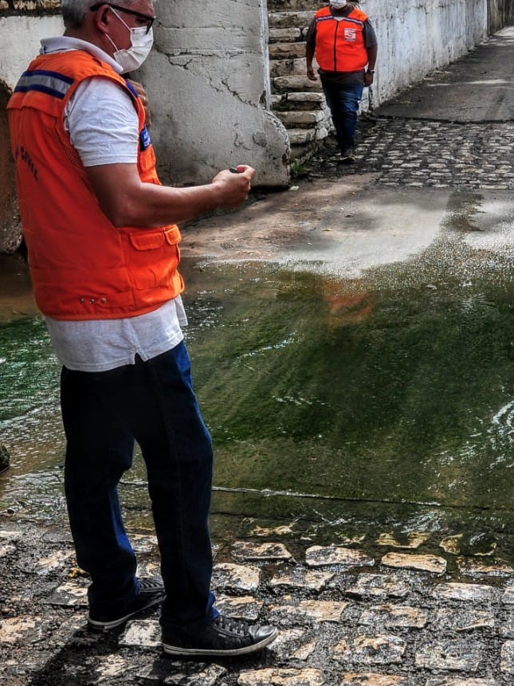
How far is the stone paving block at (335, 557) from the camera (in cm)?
376.2
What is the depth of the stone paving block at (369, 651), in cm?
322.1
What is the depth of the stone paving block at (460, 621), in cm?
336.5
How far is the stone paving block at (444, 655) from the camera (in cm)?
318.2
